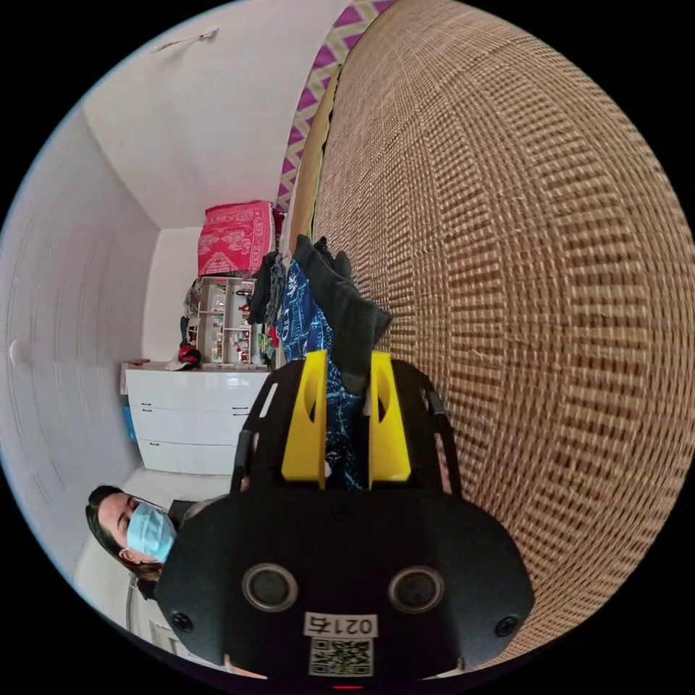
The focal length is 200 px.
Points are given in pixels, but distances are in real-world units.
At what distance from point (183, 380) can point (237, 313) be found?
1396 millimetres

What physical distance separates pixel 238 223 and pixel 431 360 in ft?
11.525

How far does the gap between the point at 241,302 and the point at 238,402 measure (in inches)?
63.87

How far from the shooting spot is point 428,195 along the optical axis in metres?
0.172

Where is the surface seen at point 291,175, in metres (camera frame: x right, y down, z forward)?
(-0.751, -2.251, 1.927)

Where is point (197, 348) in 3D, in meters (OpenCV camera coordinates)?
(-2.501, -0.098, 2.773)

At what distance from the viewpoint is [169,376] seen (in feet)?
7.310

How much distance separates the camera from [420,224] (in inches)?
7.44

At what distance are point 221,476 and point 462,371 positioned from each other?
3999mm

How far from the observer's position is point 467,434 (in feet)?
0.490

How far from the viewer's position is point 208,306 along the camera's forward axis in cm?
290.7

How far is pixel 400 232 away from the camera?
22.0cm

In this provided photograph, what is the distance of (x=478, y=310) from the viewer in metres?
0.141

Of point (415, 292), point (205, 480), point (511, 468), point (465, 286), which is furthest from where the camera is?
point (205, 480)

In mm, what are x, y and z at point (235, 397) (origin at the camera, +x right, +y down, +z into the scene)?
(-1688, 619, 2674)

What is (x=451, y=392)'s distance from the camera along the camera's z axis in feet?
0.551

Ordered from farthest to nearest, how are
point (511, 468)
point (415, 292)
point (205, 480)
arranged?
point (205, 480) → point (415, 292) → point (511, 468)

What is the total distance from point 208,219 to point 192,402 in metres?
2.858

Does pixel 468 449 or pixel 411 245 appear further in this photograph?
pixel 411 245

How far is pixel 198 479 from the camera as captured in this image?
8.307ft

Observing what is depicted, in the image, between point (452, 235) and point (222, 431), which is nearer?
point (452, 235)

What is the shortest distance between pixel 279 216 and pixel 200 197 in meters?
1.322
